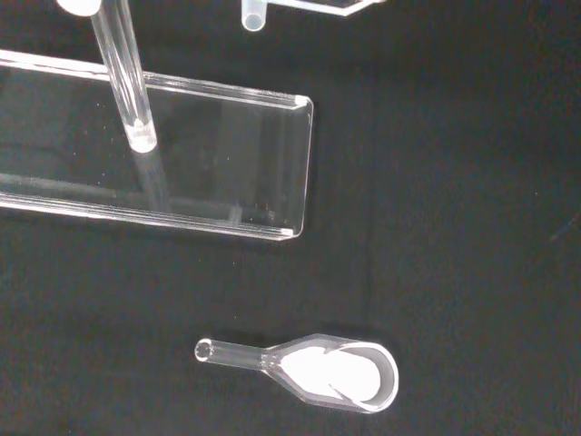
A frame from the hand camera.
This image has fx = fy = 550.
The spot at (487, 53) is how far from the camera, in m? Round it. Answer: Roughly 0.40 m.
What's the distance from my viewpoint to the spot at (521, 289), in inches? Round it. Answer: Somewhere near 13 in.
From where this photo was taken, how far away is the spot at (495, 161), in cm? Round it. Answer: I'd say 37 cm.
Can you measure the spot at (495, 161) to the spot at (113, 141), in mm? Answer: Around 242 mm, point to point.
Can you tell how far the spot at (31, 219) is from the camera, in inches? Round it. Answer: Maybe 12 in.
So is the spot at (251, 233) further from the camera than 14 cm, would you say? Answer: Yes.
